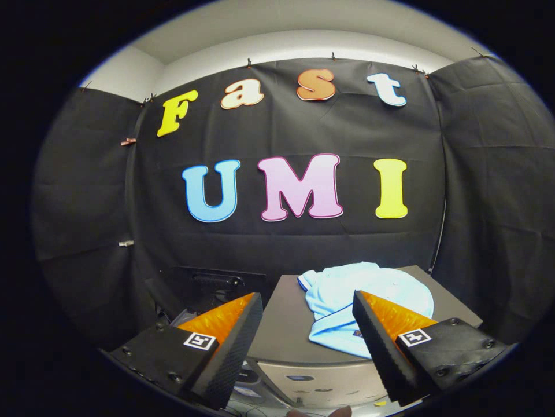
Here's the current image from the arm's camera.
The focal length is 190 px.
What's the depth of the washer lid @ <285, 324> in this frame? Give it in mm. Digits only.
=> 261
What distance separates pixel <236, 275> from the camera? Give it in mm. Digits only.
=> 513
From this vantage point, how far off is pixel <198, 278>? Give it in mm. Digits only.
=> 535
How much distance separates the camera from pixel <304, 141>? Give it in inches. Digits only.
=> 30
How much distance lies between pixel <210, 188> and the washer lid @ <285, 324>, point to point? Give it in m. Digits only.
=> 0.75
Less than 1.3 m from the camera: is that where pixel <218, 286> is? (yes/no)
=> Yes
